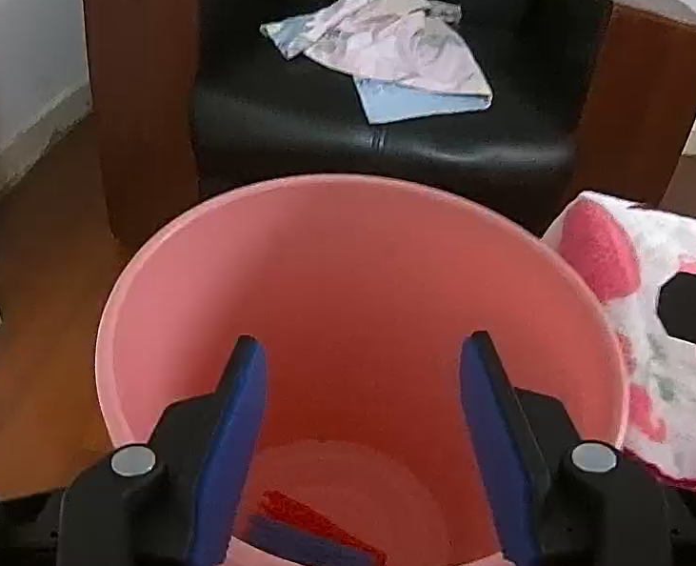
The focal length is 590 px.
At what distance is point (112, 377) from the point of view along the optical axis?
203 mm

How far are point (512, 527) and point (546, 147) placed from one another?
0.74 meters

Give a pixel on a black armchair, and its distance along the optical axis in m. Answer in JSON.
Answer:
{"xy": [419, 14], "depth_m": 0.889}

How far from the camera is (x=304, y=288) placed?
1.088ft

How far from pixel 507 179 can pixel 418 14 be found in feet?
1.13

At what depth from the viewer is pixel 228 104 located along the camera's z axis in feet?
2.49

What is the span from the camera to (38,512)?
0.257ft

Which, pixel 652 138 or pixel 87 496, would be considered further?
pixel 652 138

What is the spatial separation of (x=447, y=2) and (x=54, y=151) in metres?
0.92

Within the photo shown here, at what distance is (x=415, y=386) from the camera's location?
1.177 ft

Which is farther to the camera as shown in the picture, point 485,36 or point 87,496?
point 485,36

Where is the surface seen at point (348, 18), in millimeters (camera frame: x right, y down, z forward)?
(-2, -409, 848)

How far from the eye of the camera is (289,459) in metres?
0.42

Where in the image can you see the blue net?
(314,548)

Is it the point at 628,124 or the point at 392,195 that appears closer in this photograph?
the point at 392,195

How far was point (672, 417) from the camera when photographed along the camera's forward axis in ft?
0.82

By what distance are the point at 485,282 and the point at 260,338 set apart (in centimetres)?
13.0

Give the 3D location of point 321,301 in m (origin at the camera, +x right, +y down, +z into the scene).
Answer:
(-0.015, 0.011, 0.338)

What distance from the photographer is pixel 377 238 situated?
0.32 m

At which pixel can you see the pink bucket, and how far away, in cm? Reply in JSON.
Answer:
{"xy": [362, 319], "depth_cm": 34.4}
